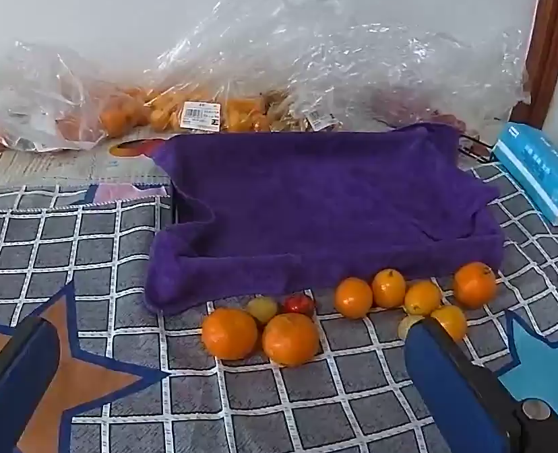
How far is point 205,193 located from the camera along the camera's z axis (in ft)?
1.414

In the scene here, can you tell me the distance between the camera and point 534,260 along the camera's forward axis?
394 mm

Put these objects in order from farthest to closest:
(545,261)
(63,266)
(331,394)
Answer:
(545,261) > (63,266) > (331,394)

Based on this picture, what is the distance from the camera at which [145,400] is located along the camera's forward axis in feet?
0.868

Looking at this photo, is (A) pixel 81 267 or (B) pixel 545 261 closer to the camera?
(A) pixel 81 267

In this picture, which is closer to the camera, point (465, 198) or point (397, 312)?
point (397, 312)

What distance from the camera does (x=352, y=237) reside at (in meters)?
0.404

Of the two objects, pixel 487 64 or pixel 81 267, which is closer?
pixel 81 267

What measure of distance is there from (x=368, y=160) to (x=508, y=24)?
17.38 inches

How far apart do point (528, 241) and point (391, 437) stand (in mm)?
291

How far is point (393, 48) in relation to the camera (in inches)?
18.46

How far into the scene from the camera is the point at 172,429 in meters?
0.250

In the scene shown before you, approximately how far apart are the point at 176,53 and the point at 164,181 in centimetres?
18.5

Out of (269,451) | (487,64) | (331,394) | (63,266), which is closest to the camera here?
(269,451)

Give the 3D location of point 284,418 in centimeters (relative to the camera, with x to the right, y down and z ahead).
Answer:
(0.6, 13.4, 26.7)

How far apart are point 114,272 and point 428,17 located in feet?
1.978

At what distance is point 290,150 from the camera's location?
485 millimetres

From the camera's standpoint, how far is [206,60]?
508 mm

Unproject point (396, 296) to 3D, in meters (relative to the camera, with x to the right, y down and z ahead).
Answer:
(0.100, 0.059, 0.337)

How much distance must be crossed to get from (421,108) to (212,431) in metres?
0.481

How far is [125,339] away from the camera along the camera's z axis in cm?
29.8

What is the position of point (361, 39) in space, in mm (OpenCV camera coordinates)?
(108, -232, 475)

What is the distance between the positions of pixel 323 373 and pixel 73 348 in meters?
0.194
